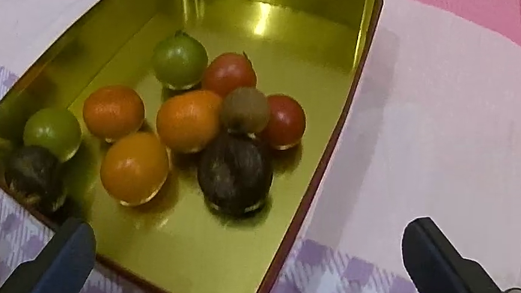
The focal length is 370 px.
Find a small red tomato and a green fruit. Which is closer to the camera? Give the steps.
Small red tomato: at (283, 132), depth ≈ 19.8 cm
Green fruit: at (179, 59), depth ≈ 22.3 cm
Compare the depths: 19.8 < 22.3
Closer: small red tomato
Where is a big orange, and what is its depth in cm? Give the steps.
Pixel: (186, 121)
Edges: (185, 152), (190, 91)
Size in pixels = √((190 − 185)² + (152 − 91)²) = 61 px
Real size ≈ 3.2 cm
Depth = focal length × real size ÷ size in pixels = 370 × 3.2 ÷ 61 = 19.4 cm
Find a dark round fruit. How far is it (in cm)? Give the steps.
Pixel: (233, 165)
Edges: (225, 213), (244, 136)
Size in pixels = √((244 − 225)² + (213 − 136)²) = 79 px
Real size ≈ 3.9 cm
Depth = focal length × real size ÷ size in pixels = 370 × 3.9 ÷ 79 = 18.3 cm
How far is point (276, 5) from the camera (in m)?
0.29
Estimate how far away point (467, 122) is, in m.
0.22
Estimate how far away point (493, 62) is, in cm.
25.7
